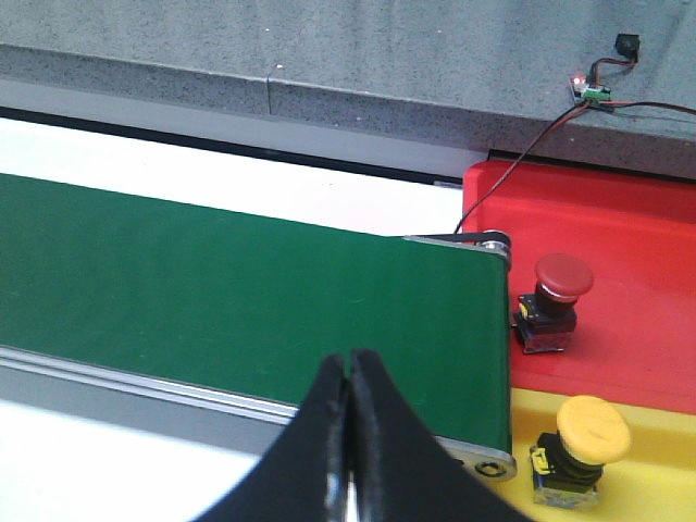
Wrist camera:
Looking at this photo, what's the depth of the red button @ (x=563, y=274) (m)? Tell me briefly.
The red button @ (x=563, y=274) has a depth from the camera of 0.368 m.
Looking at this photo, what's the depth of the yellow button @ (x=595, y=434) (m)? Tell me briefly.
The yellow button @ (x=595, y=434) has a depth from the camera of 0.283 m.
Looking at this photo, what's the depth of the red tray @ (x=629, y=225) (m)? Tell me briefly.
The red tray @ (x=629, y=225) has a depth from the camera of 0.522 m.
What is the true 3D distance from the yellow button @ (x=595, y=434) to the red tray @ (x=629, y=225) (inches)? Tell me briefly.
From the yellow button @ (x=595, y=434) to the red tray @ (x=629, y=225) it is 11.9 in.
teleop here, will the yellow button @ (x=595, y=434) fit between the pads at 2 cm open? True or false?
False
